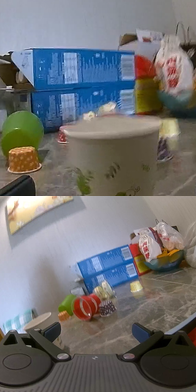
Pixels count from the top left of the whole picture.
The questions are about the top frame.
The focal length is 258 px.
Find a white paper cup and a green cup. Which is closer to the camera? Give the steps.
White paper cup: at (117, 177), depth ≈ 16.2 cm
Green cup: at (21, 131), depth ≈ 36.1 cm
Depths: 16.2 < 36.1
Closer to the camera: white paper cup
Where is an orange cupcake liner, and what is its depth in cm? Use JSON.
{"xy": [24, 158], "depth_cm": 32.8}
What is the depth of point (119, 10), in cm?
103.5
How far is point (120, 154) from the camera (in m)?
0.16
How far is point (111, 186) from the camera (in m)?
0.16
